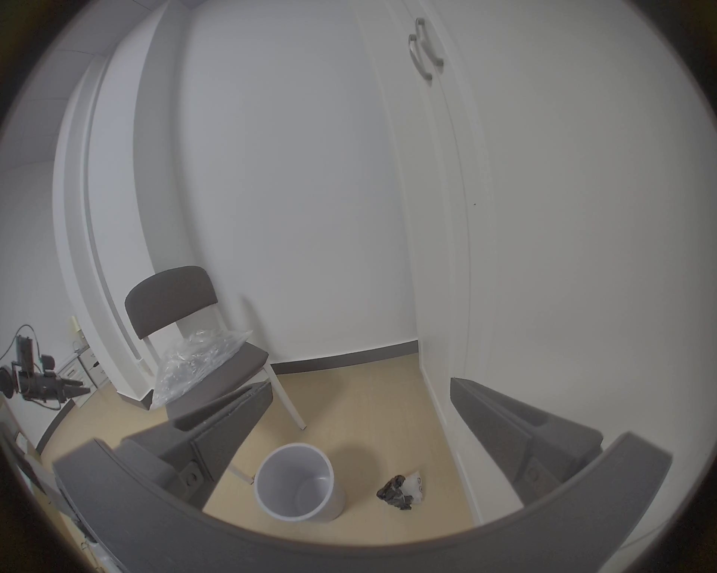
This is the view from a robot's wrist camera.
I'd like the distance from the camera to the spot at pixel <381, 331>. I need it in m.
1.024 m

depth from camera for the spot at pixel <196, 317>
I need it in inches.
31.5 in

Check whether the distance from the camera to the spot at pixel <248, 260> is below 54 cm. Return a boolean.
false

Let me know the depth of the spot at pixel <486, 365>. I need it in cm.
27.3 cm

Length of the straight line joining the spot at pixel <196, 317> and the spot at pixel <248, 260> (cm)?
41.1 cm

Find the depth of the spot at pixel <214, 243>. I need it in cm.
83.5 cm

